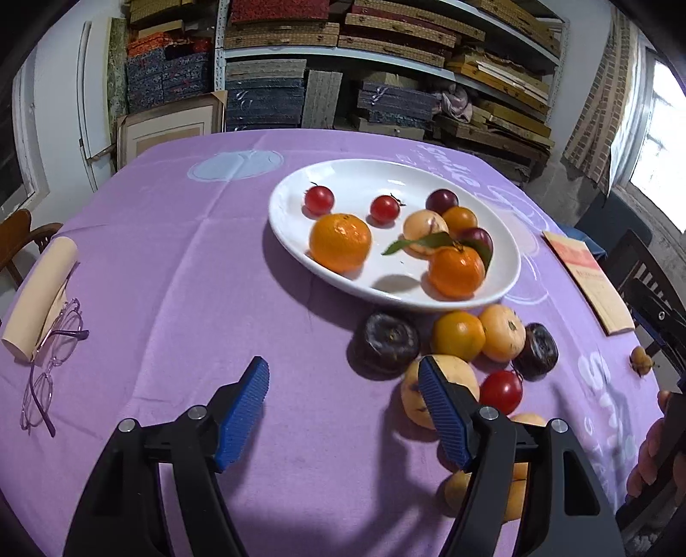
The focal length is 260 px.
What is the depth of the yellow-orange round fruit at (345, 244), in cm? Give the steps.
Real size ≈ 4.5 cm
Opposite edges: (312, 228), (367, 255)
Apparent size = √((367 − 312)² + (255 − 228)²) = 61 px
Distance = focal length × real size / apparent size = 260 × 4.5 / 61 = 19.2 cm
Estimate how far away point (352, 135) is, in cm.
56.6
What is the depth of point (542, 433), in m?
0.063
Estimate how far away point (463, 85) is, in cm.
101.0
